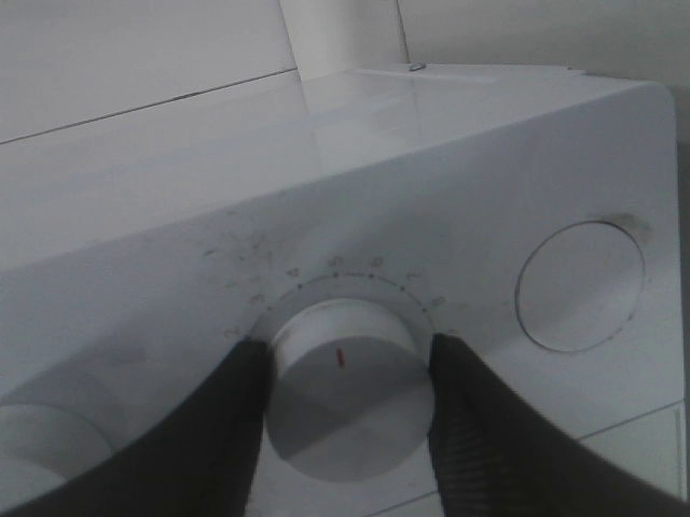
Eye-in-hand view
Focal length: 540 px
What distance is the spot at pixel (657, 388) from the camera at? It's roughly 15.0 centimetres from the lens.
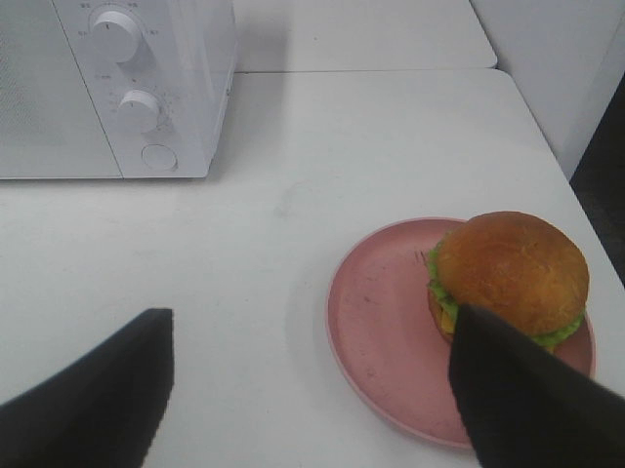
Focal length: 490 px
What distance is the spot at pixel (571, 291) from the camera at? It's roughly 32.6 centimetres from the lens.
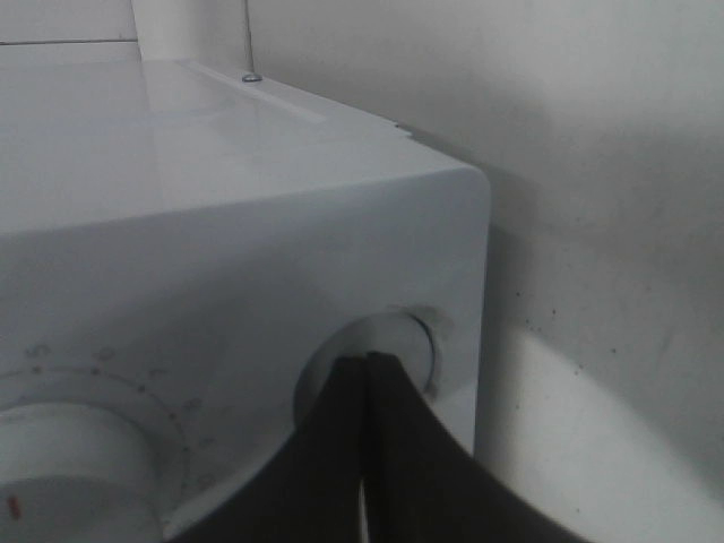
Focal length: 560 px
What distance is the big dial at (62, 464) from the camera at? It's roughly 8.4 centimetres from the lens.
